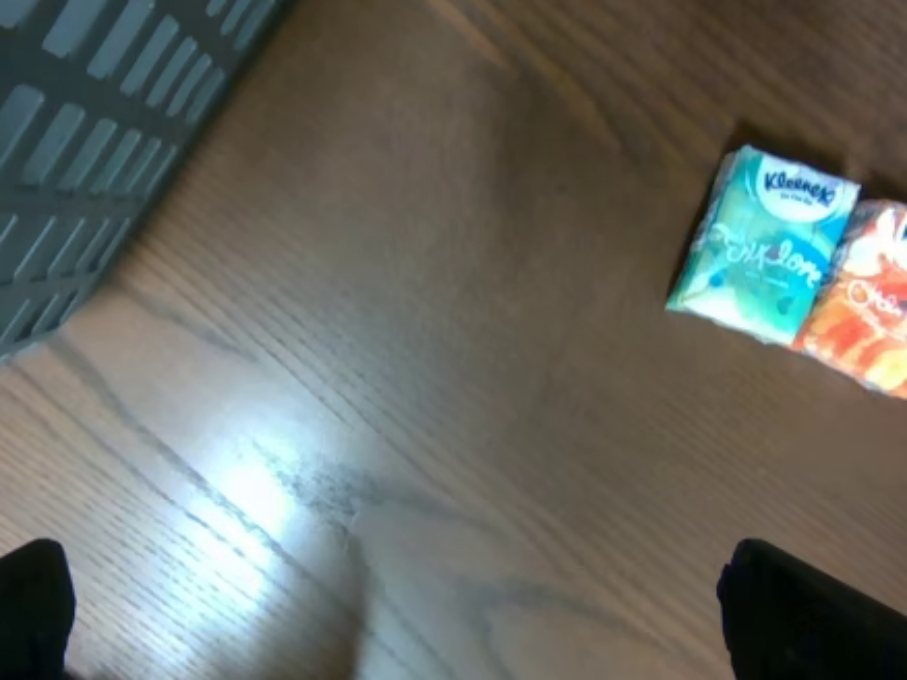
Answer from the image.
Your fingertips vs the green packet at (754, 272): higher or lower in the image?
lower

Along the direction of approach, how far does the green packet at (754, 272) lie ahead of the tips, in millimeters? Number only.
198

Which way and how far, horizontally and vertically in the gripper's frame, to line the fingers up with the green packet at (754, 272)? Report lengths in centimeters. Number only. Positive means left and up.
[-15.5, -2.6]

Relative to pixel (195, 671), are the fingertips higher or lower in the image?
higher

